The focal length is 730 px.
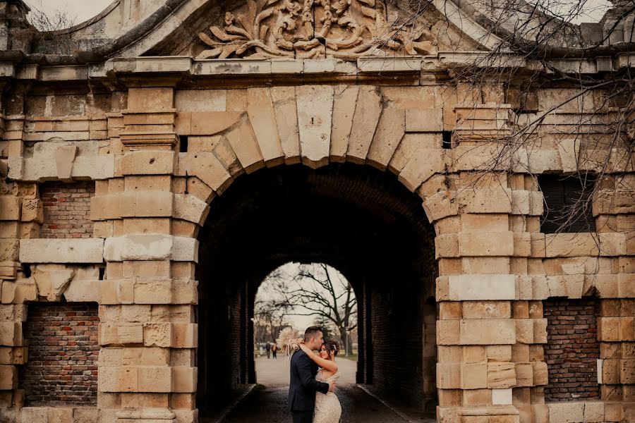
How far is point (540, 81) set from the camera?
1021cm

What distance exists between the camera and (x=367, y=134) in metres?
9.94

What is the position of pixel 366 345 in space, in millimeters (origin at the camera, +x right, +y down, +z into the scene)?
(1356, 3696, 20156)

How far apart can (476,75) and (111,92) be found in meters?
5.04

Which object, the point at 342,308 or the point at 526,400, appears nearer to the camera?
the point at 526,400

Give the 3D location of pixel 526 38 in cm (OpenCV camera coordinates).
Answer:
(290, -240, 1012)

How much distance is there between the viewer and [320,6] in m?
10.3

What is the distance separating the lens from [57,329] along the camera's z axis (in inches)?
397

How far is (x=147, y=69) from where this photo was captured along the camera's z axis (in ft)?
32.0

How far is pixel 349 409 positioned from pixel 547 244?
20.8ft

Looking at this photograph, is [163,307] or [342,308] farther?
[342,308]

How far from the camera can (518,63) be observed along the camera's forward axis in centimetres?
966

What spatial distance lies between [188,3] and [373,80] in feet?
8.92

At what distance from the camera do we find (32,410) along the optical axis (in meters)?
9.70

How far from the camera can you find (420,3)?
29.3 feet

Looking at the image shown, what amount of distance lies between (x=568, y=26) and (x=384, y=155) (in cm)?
301

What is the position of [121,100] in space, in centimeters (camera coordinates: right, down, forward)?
(-274, -155, 1017)

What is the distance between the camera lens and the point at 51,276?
9883mm

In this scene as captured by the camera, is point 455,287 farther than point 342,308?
No

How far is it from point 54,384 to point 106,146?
334 centimetres

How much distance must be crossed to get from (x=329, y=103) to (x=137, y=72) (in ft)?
8.53
